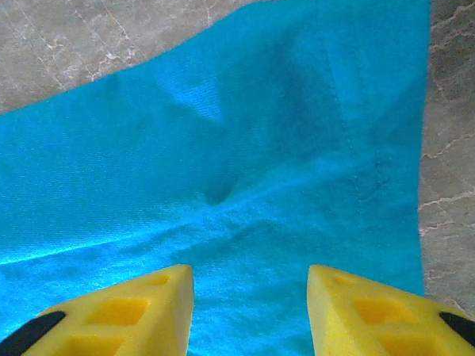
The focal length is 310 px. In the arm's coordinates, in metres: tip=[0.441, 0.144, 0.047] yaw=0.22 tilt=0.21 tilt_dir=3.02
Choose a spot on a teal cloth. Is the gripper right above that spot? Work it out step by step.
Teal cloth: pixel (250, 157)
Spot straight below the gripper: (263, 235)
Gap right in the image ≈ -0.004 m
Gap up in the image ≈ 0.032 m
Image right, in the arm's axes = (cos(yaw), sin(yaw)) = (cos(0.22), sin(0.22)) = (0.976, 0.218)
Image up, in the arm's axes = (-sin(yaw), cos(yaw)) = (-0.218, 0.976)
Move = gap right · image right + gap up · image up = -0.004 · (0.976, 0.218) + 0.032 · (-0.218, 0.976) = (-0.011, 0.030) m
Target = tip + move = (0.441, 0.144) + (-0.011, 0.030) = (0.430, 0.174) m
Length of the move = √((-0.011)² + 0.030²) = 0.032 m
Lined up (within 0.02 m)? 0.032 ≥ 0.02, so no
